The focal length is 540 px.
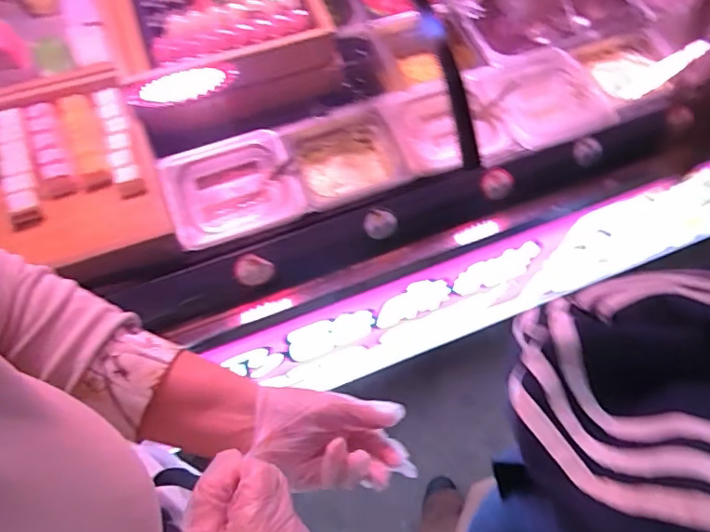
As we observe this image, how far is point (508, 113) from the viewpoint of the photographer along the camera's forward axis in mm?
856

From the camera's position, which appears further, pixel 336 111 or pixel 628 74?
pixel 628 74

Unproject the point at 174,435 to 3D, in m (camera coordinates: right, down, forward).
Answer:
(-0.140, 0.132, 0.434)

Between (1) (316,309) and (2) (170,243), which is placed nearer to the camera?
(2) (170,243)

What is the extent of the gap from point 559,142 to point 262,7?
0.493 m

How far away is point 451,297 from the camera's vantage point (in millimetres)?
1000

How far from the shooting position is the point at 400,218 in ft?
2.517

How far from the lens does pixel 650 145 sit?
83.0 cm

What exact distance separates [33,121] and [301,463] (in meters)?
0.650

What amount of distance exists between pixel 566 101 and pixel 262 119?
0.505 meters

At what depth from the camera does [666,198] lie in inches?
39.01

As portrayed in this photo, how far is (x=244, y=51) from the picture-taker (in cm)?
76.6

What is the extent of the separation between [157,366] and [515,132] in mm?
661

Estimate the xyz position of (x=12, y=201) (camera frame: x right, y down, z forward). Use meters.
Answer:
(-0.444, -0.085, 0.734)

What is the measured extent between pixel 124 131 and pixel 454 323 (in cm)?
79.0

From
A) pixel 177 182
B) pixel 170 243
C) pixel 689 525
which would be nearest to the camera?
pixel 689 525

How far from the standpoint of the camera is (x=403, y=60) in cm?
103.3

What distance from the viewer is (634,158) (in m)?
0.850

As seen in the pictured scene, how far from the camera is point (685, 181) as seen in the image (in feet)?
3.150

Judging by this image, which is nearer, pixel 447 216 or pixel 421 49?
pixel 447 216

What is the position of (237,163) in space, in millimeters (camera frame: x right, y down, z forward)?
(-175, -156, 824)

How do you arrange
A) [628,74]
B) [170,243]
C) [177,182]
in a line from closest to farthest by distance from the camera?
[170,243]
[177,182]
[628,74]

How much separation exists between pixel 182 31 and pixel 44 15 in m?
0.286
